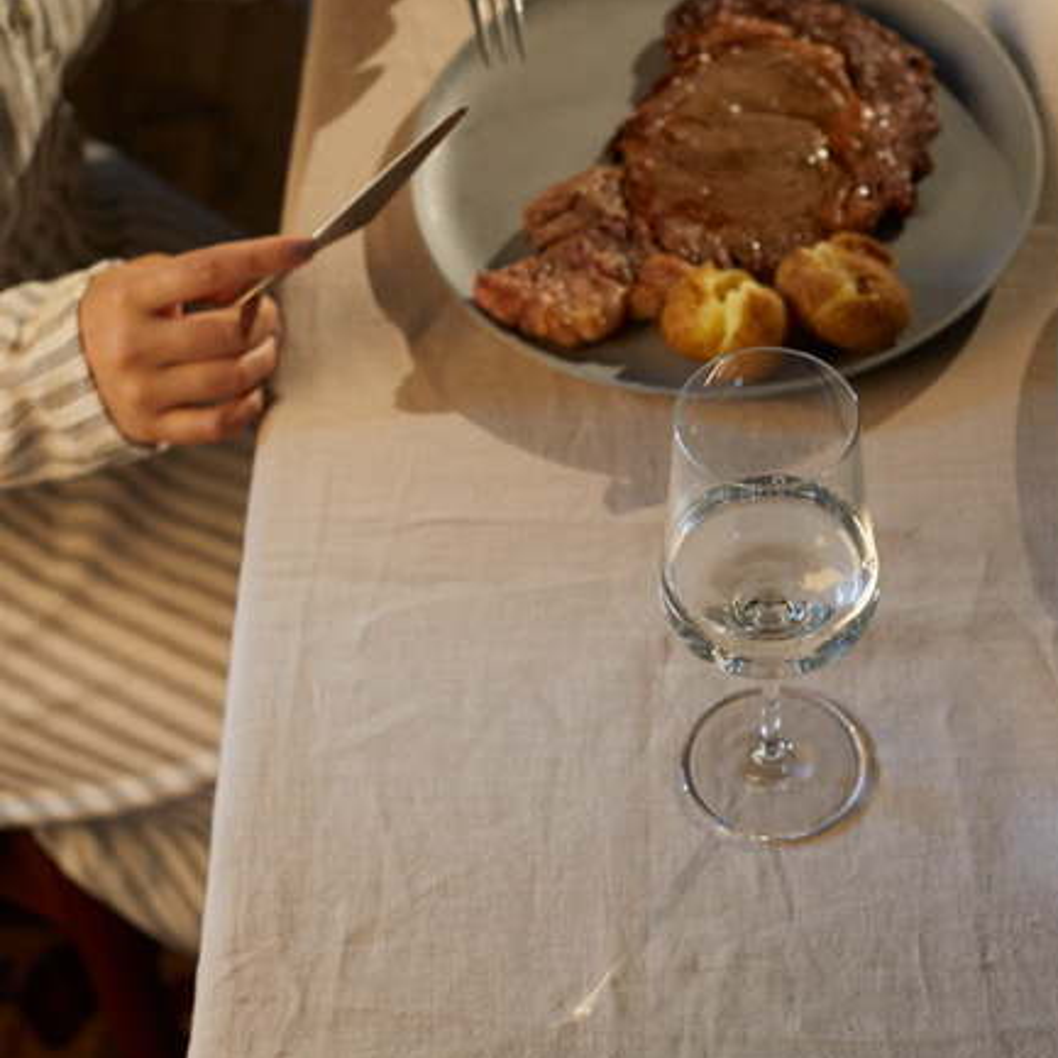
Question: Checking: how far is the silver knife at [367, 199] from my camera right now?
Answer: approx. 96.0 centimeters

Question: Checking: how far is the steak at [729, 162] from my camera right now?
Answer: approx. 101.2 centimeters

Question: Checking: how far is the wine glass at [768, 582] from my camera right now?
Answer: approx. 84.8 centimeters

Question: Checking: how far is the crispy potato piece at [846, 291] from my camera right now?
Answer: approx. 94.2 centimeters

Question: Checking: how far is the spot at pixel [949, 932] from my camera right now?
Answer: approx. 83.7 centimeters

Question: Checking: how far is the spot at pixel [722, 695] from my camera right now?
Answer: approx. 89.1 centimeters

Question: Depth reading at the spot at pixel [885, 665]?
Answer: approx. 89.6 centimeters

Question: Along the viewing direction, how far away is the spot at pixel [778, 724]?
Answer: approx. 88.8 centimeters

